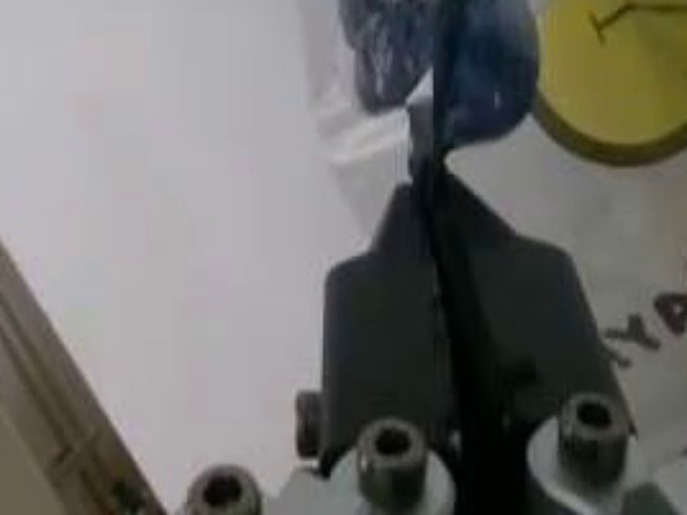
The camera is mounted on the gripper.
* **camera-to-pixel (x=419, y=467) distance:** 90 mm
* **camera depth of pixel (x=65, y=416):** 3431 mm
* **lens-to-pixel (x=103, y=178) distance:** 809 mm
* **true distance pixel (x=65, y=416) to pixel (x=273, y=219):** 2984 mm
